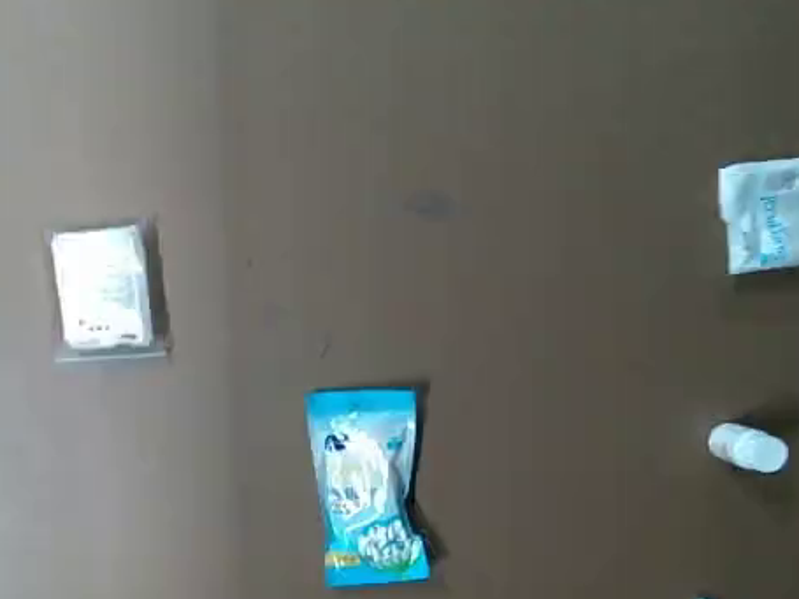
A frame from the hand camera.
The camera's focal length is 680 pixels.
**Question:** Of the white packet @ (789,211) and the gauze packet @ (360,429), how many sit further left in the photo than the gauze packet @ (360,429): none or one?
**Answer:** None

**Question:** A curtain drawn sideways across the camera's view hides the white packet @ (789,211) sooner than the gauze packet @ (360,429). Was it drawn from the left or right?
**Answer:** Right

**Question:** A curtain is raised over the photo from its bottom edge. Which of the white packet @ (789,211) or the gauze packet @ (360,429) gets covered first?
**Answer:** The gauze packet

